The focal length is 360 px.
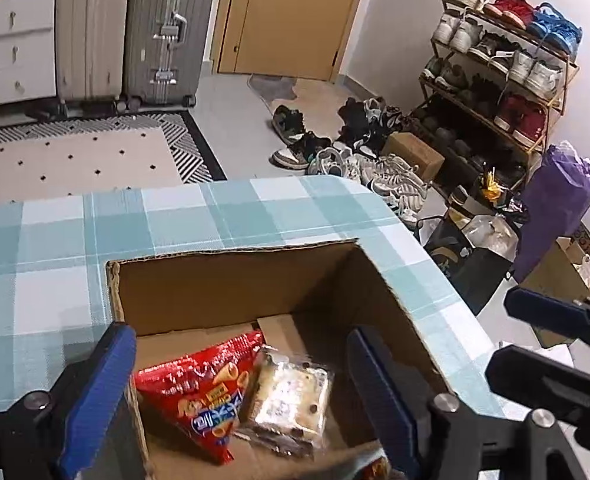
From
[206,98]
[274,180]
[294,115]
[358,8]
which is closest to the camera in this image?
[274,180]

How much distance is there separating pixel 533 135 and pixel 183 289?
1.498m

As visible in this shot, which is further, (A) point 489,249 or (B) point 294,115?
(B) point 294,115

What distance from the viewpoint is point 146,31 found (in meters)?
1.203

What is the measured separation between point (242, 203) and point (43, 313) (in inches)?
10.71

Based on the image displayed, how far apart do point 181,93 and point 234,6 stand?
2.440ft

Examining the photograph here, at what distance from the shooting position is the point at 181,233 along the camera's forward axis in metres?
0.390

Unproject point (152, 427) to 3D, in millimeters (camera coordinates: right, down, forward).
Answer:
(-100, 140, 227)

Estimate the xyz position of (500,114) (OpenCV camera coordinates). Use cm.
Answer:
(88.3, -50.7, 128.5)

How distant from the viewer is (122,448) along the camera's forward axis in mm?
216

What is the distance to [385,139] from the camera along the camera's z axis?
5.272 feet

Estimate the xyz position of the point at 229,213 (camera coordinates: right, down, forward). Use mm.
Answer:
(-80, -32, 436)

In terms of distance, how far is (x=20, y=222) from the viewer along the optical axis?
1.067 ft

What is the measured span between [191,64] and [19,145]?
809 millimetres

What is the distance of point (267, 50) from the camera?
6.740 ft

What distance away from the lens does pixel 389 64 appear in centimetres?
208.9

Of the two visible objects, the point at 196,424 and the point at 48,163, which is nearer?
the point at 196,424

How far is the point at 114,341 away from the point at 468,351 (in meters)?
0.403

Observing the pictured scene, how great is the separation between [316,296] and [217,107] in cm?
152.8

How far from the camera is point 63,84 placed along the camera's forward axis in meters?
1.180

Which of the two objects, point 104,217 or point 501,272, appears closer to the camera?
point 104,217

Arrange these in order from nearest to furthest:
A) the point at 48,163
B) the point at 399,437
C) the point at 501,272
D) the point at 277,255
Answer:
the point at 399,437, the point at 277,255, the point at 501,272, the point at 48,163

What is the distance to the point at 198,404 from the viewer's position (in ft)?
0.649
